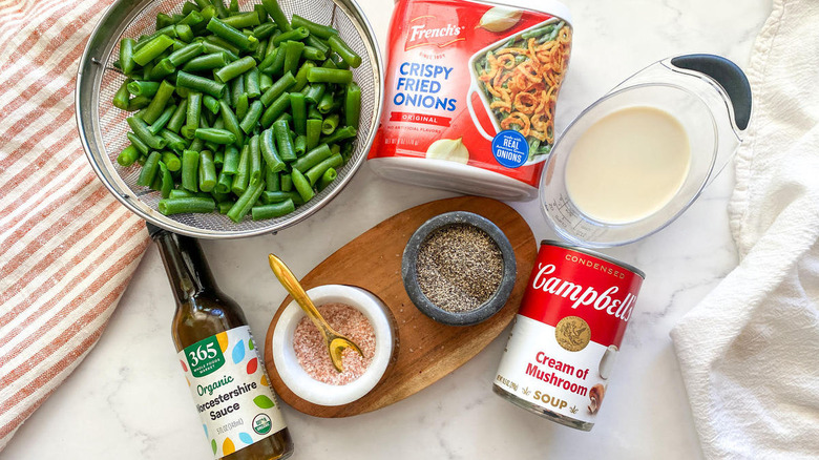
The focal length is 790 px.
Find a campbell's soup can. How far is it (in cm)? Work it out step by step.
Position in the image: (568, 334)
Opposite edges: (543, 416), (593, 252)
Apparent span = sqrt((593 - 543)^2 + (416 - 252)^2) = 171 px
Physical span: about 10.0 cm
Distance from the camera = focal length * physical span / apparent span = 790 * 10.0 / 171 = 46.2 cm
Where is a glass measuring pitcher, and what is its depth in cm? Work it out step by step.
Position in the image: (680, 99)
Opposite edges: (557, 229), (739, 69)
Apparent span = sqrt((739 - 557)^2 + (229 - 69)^2) = 242 px
Physical span: about 15.3 cm
Distance from the camera = focal length * physical span / apparent span = 790 * 15.3 / 242 = 49.9 cm
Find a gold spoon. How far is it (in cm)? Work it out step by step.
Position in the image: (313, 313)
Opposite edges: (269, 254), (343, 370)
Apparent span = sqrt((343 - 269)^2 + (370 - 254)^2) = 138 px
Physical span: about 8.3 cm
Distance from the camera = focal length * physical span / apparent span = 790 * 8.3 / 138 = 47.5 cm
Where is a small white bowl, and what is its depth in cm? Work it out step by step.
Position in the image: (301, 375)
Opposite edges: (285, 383), (385, 306)
Apparent span = sqrt((385 - 285)^2 + (383 - 306)^2) = 126 px
Physical span: about 7.7 cm
Distance from the camera = focal length * physical span / apparent span = 790 * 7.7 / 126 = 48.3 cm
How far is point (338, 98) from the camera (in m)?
0.493
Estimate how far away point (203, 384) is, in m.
0.477
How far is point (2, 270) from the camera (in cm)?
51.5
